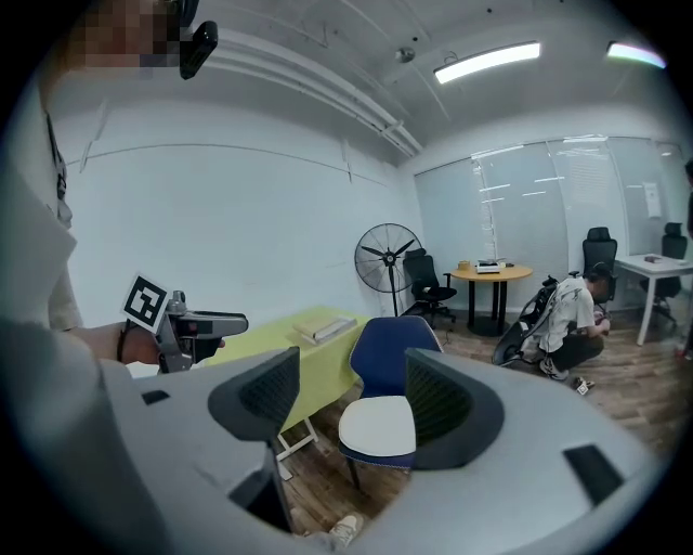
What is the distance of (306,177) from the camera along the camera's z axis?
4.914ft

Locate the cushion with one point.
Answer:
(379,425)

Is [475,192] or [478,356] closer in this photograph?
[478,356]

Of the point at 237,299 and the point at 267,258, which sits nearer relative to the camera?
the point at 237,299

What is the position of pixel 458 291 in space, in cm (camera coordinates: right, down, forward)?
(192.0, 31.1, 255.6)

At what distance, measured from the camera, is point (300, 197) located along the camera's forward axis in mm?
1445

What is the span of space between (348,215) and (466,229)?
1.964 metres

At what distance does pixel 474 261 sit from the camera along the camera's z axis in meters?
2.289

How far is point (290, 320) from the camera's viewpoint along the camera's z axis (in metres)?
1.175

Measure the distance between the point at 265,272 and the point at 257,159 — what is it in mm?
991

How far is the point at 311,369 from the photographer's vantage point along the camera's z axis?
2.238 ft

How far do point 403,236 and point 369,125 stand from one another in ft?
5.144

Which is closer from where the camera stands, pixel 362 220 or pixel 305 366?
pixel 305 366

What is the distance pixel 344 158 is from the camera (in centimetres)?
189.6

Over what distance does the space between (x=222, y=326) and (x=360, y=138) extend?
2999mm

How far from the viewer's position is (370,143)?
2.364 meters

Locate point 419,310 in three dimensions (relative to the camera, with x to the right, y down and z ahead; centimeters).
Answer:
(128.4, 67.9, 281.1)

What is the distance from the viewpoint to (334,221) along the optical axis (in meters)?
1.722
